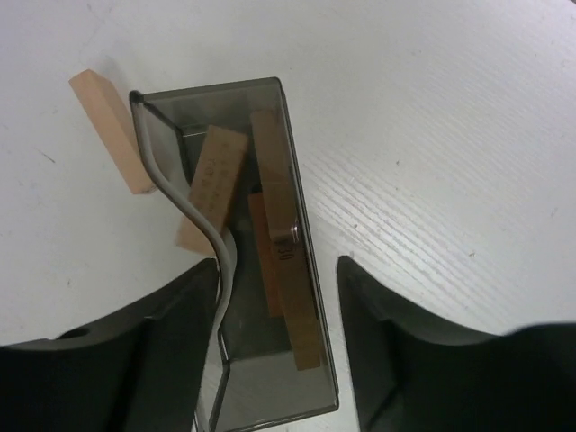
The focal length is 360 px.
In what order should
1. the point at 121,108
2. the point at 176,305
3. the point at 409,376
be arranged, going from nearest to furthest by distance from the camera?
the point at 409,376 < the point at 176,305 < the point at 121,108

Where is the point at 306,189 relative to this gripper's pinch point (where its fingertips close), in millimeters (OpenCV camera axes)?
(16, -38, 76)

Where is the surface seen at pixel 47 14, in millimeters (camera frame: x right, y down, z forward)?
(-153, -128, 222)

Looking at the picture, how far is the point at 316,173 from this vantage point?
224mm

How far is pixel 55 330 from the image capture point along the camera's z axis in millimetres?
233

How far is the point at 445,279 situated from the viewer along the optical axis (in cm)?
22.6

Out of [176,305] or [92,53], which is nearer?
[176,305]

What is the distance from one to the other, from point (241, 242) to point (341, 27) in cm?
14.7

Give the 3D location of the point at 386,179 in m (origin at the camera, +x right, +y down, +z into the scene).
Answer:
(0.061, -0.025, 0.224)

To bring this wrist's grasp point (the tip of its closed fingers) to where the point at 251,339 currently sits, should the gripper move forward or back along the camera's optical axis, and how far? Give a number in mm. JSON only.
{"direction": "forward", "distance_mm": 81}

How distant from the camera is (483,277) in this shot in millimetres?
226

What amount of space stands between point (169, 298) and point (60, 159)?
0.18 metres

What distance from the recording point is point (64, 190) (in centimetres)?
22.8

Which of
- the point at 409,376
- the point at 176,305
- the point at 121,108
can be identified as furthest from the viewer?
the point at 121,108

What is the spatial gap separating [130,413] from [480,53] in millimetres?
253

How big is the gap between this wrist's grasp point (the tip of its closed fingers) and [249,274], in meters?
0.08

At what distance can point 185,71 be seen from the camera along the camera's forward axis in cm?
22.2

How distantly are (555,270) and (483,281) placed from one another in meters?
0.05

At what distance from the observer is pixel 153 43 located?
0.22 m

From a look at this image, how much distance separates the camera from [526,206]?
0.731ft

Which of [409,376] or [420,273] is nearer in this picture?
[409,376]

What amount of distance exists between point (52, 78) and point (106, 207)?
88mm

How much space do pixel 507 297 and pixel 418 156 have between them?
0.353 feet

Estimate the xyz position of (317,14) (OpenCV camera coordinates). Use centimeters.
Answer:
(1.7, -12.6, 21.8)

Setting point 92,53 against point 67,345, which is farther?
point 92,53

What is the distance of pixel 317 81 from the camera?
221mm

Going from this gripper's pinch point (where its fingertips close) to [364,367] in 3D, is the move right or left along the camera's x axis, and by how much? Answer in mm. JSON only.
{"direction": "right", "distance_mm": 26}
